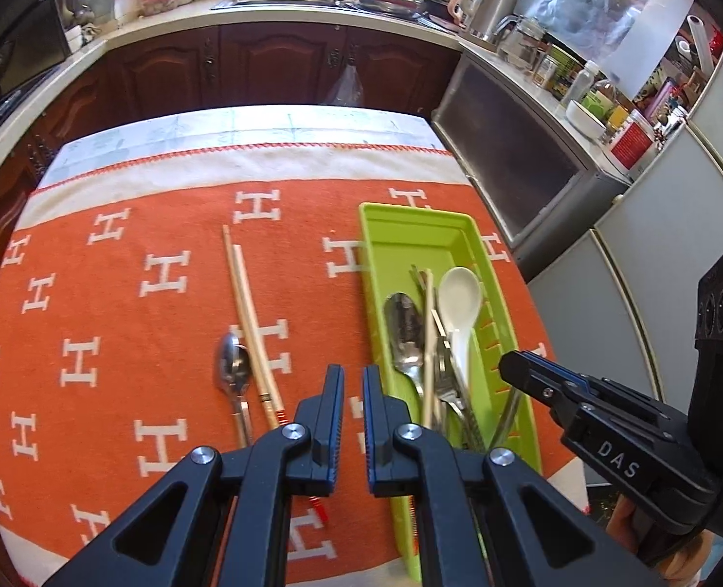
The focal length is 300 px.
Seen from the camera, the small metal spoon near (x=232, y=369) lies at a depth of twenty centimetres.
Judging by eye, the orange cloth near (x=120, y=326) is twenty centimetres from the camera.
The z-distance from the camera to point (x=536, y=266) is seventy-one centimetres.
Of point (x=138, y=383) and point (x=191, y=310), the one nearer the lens is point (x=138, y=383).
The camera's distance to point (x=454, y=54) comes out to seventy-two centimetres.
